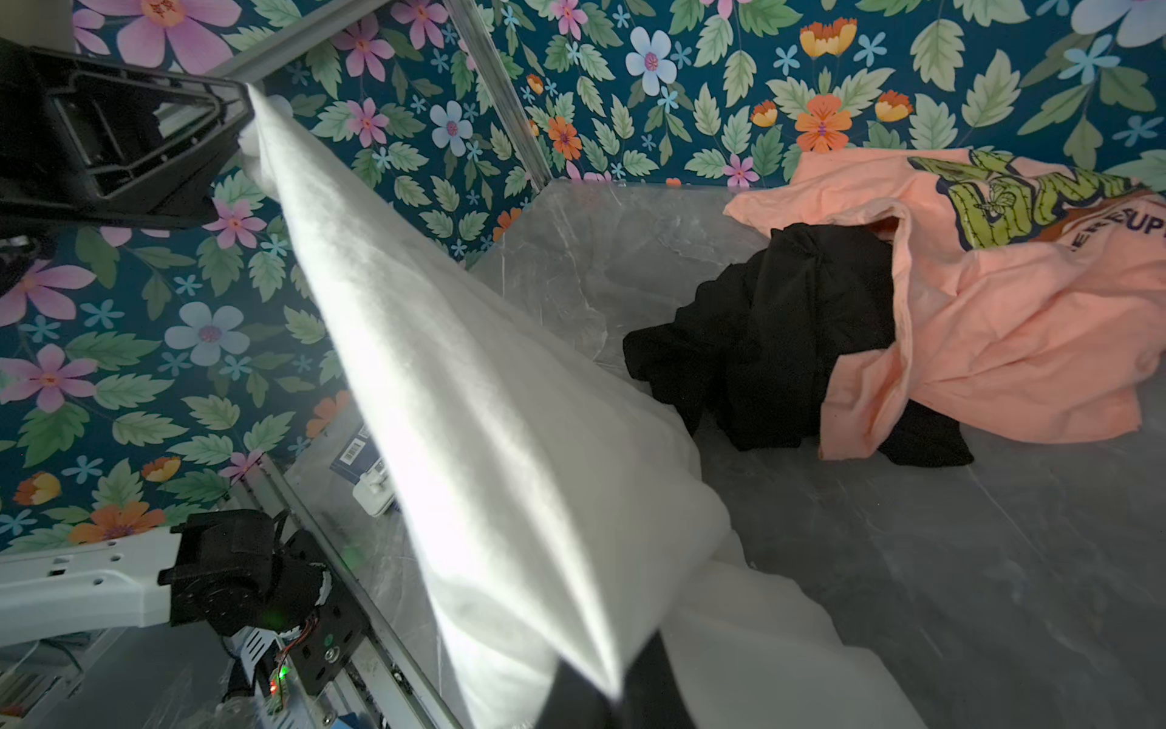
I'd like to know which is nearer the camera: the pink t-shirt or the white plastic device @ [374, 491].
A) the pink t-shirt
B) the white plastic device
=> A) the pink t-shirt
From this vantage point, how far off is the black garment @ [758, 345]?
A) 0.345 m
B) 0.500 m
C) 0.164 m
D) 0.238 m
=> A) 0.345 m
